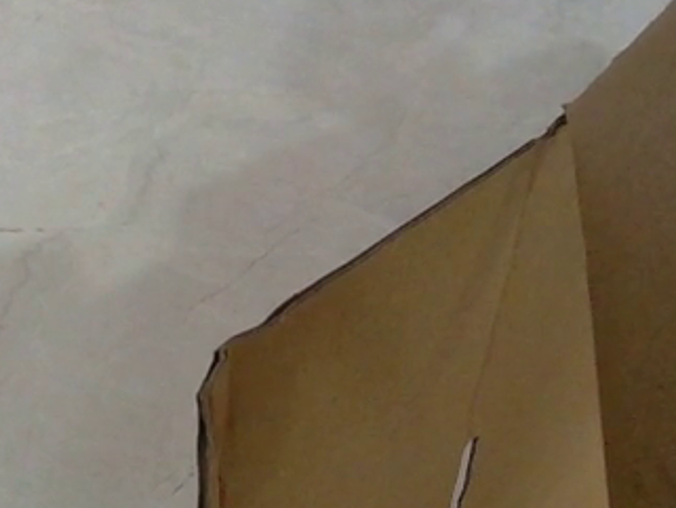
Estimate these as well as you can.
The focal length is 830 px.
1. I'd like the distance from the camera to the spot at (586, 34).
0.414 metres
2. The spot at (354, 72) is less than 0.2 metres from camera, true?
No
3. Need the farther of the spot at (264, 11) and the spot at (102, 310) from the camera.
The spot at (264, 11)
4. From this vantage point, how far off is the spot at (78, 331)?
0.262 metres
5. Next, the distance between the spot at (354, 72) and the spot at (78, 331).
0.176 metres
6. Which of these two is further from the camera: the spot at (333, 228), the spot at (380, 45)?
The spot at (380, 45)
